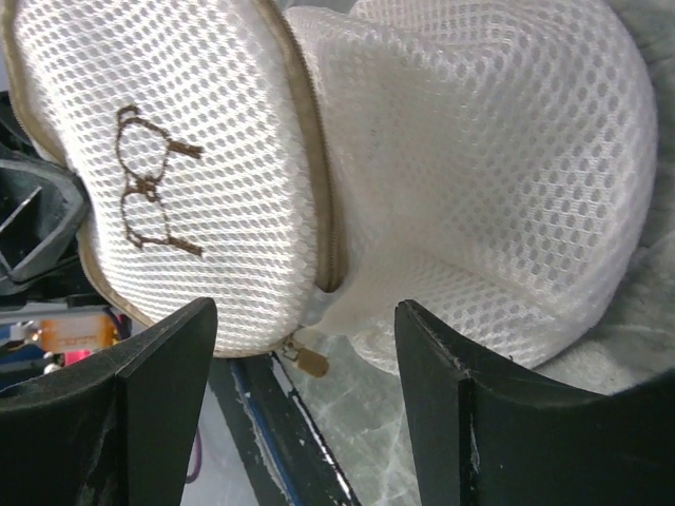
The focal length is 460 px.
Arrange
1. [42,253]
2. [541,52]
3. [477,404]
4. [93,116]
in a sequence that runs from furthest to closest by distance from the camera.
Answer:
[42,253] > [93,116] > [541,52] > [477,404]

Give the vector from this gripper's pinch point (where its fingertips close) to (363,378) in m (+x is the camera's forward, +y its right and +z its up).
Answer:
(0.105, 0.024, -0.052)

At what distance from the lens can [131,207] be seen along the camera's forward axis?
0.18 meters

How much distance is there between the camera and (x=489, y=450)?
6.6 cm

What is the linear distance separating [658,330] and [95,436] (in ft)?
0.48

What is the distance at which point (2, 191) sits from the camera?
0.23 meters

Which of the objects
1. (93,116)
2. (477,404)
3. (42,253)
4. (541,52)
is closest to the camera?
(477,404)

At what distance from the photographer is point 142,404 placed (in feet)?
0.29

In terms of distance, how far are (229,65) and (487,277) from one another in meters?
0.11

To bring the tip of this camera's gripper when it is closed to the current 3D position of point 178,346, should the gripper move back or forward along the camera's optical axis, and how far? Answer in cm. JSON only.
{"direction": "back", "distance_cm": 4.0}

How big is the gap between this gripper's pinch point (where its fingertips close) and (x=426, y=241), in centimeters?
5.3

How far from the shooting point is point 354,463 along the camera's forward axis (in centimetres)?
26.1

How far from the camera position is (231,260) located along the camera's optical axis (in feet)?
0.53

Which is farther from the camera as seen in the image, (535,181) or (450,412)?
(535,181)

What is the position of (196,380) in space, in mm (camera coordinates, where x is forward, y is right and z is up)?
(124, -39, -35)

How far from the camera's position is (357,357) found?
259 mm

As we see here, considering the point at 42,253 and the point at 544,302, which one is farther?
the point at 42,253

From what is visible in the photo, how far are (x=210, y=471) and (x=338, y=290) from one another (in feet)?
1.31

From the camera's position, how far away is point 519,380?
8.0 centimetres

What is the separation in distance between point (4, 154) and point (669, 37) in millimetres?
267

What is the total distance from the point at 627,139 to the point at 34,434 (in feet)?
0.48

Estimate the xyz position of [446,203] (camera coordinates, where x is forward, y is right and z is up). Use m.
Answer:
(0.161, 0.038, 0.017)

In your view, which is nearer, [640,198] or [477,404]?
[477,404]

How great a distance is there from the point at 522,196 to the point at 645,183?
33 millimetres

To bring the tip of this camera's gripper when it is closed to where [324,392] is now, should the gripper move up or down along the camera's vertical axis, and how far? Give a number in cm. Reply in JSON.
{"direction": "down", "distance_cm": 7.0}

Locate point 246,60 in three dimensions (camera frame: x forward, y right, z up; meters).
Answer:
(0.124, -0.025, 0.053)

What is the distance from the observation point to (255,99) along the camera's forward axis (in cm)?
12.8
